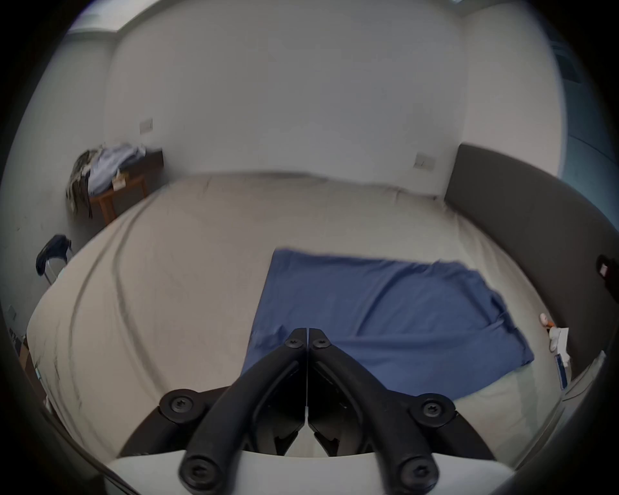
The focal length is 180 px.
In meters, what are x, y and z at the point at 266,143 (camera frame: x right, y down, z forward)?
(-0.282, -0.680, 1.046)

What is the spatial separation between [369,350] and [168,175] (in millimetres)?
1709

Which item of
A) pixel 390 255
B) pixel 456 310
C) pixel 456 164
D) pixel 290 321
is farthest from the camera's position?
pixel 456 164

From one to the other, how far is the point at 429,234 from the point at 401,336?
524 mm

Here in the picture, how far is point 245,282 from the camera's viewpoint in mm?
366

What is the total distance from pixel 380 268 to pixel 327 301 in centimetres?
18.2

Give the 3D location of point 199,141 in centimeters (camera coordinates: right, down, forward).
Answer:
(-78.0, -76.2, 100.5)

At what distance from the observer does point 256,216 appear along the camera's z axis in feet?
2.02

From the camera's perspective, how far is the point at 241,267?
1.318 feet

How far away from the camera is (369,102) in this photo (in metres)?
0.86

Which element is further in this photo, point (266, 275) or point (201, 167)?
point (201, 167)

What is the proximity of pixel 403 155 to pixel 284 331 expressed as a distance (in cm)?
127.9

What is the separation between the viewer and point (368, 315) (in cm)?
32.4

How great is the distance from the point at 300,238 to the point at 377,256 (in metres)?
0.22

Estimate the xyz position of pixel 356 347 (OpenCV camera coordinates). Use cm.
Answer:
(7.7, 16.3, 26.9)

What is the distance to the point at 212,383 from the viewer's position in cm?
19.2

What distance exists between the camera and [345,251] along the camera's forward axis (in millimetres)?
490

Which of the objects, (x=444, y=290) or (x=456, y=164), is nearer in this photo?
(x=444, y=290)

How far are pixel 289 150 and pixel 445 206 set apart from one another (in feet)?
3.74

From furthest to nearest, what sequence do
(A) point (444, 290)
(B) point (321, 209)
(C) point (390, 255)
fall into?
1. (B) point (321, 209)
2. (C) point (390, 255)
3. (A) point (444, 290)

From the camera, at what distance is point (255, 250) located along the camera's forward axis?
45.9 centimetres

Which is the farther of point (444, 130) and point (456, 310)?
point (444, 130)

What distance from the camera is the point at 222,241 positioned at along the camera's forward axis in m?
0.48
